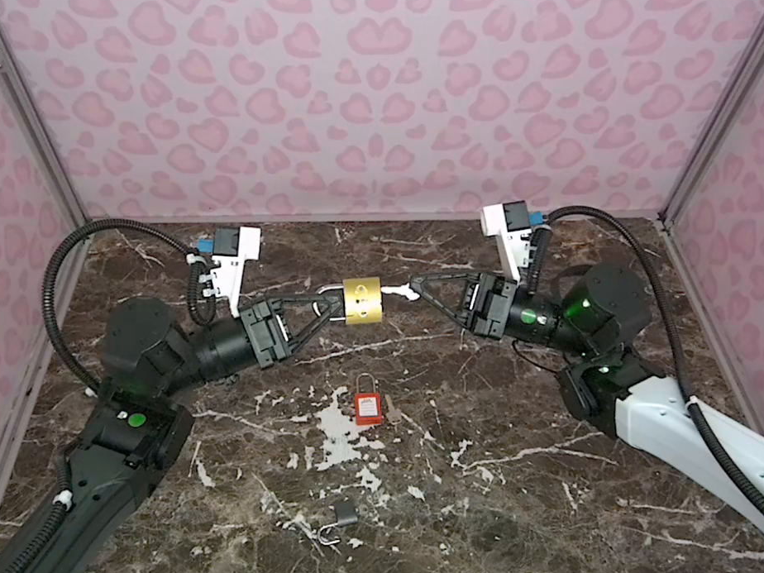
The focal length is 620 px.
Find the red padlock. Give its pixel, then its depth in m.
(370, 408), 0.949 m
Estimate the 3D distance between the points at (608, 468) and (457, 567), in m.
0.271
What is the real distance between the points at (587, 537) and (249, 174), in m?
0.826
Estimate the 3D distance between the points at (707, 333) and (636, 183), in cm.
32.0
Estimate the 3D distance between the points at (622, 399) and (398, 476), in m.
0.405
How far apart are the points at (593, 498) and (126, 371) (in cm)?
69.1
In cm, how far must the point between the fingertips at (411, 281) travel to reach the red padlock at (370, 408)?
33.8
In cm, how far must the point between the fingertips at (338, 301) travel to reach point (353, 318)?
2.4
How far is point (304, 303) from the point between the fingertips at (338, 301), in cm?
3.8
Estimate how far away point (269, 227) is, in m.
1.220
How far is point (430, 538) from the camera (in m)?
0.843
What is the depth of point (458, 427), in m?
0.948
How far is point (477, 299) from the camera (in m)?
0.651
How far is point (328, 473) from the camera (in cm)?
90.3
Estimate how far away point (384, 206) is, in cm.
124.9
